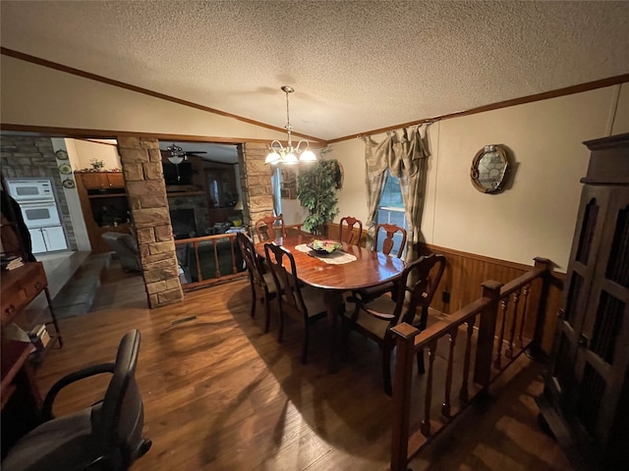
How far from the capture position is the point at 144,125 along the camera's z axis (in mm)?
2895

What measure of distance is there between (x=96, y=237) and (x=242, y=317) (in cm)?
488

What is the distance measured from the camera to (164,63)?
2.20 meters

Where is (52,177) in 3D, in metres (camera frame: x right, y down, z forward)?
(-5.25, -1.17, 5.16)

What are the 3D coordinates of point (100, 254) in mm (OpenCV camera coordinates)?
(-4594, 412, 5527)

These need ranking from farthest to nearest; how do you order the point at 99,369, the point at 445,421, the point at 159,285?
the point at 159,285
the point at 445,421
the point at 99,369

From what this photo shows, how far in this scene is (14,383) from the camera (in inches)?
51.1

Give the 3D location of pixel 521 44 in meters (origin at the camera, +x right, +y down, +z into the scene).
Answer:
(1.19, -1.10, 1.48)

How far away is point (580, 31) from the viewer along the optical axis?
52.1 inches

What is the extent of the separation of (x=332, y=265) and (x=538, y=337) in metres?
1.83

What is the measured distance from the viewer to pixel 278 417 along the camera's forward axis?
1.70 meters

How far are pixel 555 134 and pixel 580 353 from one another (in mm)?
1558

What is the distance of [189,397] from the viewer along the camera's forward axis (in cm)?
187

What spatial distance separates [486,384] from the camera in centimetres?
179

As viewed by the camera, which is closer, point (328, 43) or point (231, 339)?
point (328, 43)

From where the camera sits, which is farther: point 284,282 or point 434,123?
point 434,123

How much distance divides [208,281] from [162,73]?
2.62 meters

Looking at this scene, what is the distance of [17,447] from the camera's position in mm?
1112

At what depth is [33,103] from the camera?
2371 mm

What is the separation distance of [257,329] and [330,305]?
3.60 feet

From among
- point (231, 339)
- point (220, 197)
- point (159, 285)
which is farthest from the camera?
point (220, 197)

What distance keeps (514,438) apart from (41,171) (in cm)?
784

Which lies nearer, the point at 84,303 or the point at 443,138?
the point at 443,138
